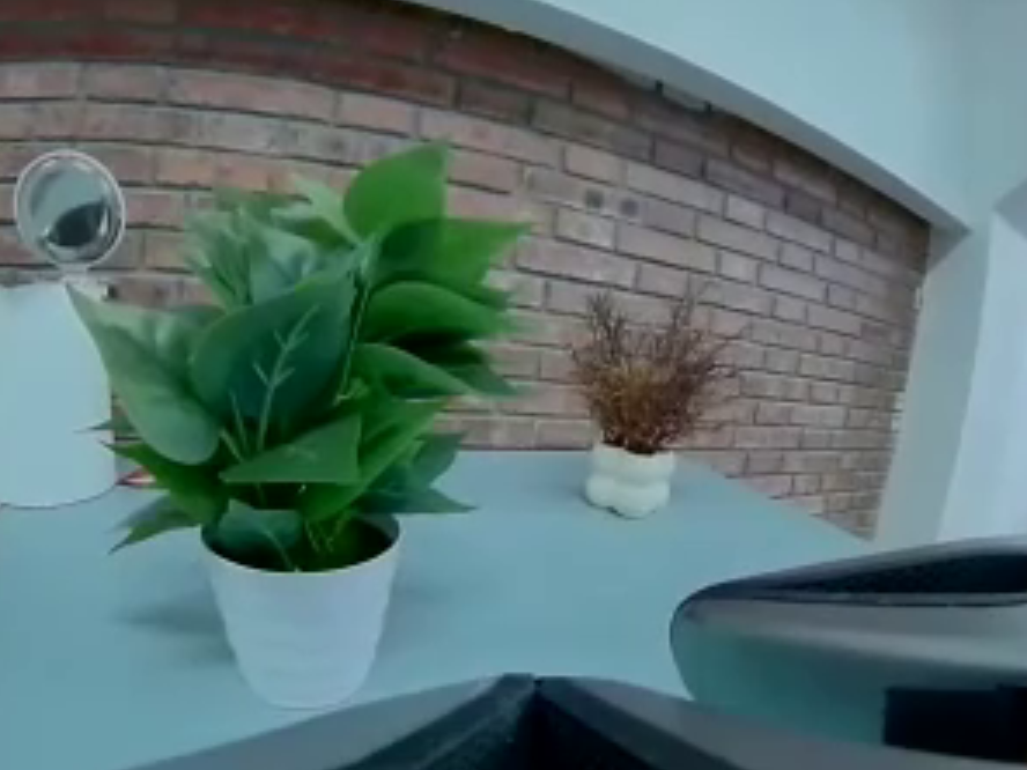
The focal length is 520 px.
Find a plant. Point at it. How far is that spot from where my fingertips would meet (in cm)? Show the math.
Where the fingertips would meet: pixel (556, 671), depth ≈ 11.0 cm
Plant: pixel (650, 383), depth ≈ 55.7 cm
Forward = object depth - fingertip depth = 55.7 - 11.0 = 44.7 cm
Right of the fingertips ≈ 13.3 cm
Down from the fingertips ≈ -10.5 cm
Distance = sqrt(forward^2 + right^2 + down^2) = sqrt(44.7^2 + 13.3^2 + (-10.5)^2) = 47.8 cm
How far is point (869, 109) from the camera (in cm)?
84.3
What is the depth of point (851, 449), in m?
1.232
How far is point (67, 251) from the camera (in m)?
0.450
